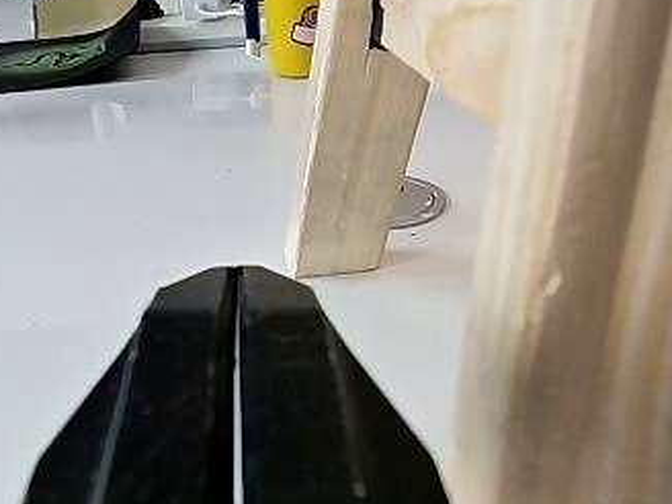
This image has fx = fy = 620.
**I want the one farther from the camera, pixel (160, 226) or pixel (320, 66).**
Pixel (160, 226)

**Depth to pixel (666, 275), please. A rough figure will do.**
0.07 metres

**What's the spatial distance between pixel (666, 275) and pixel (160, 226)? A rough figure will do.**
0.25 metres

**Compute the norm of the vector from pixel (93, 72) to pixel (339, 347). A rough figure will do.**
0.59 metres

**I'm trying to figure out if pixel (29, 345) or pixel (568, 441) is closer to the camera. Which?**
Pixel (568, 441)

